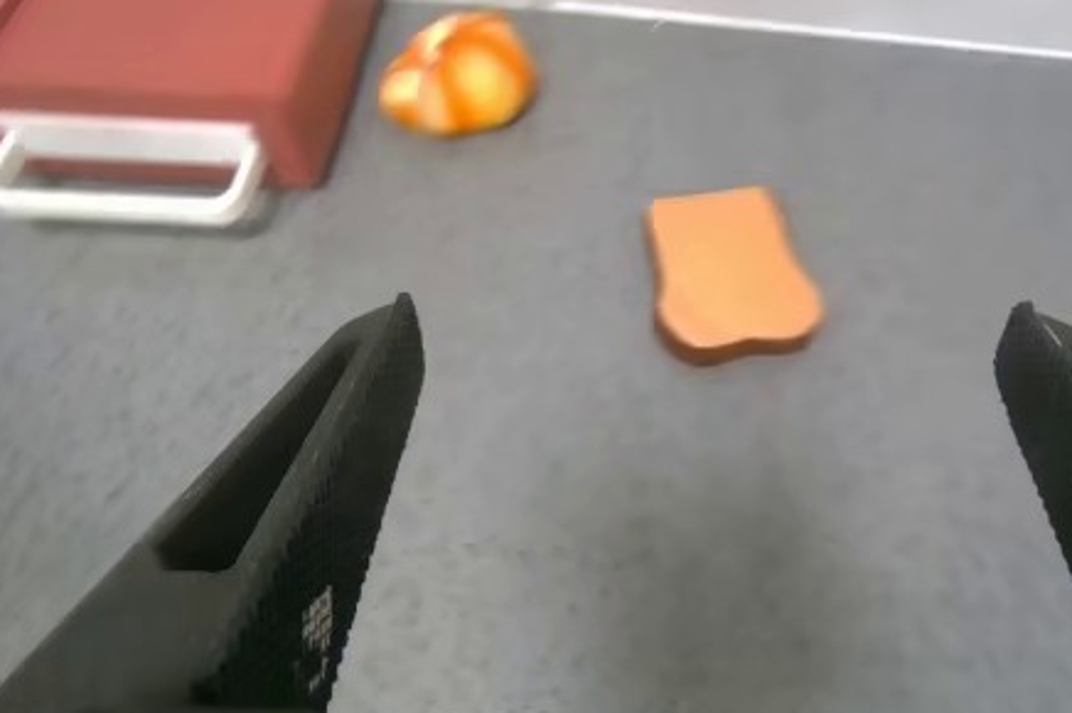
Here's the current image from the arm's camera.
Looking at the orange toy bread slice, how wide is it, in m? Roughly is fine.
0.09

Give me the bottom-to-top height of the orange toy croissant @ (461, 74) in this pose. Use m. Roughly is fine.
0.05

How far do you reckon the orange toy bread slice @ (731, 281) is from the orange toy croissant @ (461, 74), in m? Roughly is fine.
0.23

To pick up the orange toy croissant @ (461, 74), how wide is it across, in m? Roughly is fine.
0.10

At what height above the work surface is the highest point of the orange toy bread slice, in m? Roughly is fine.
0.02

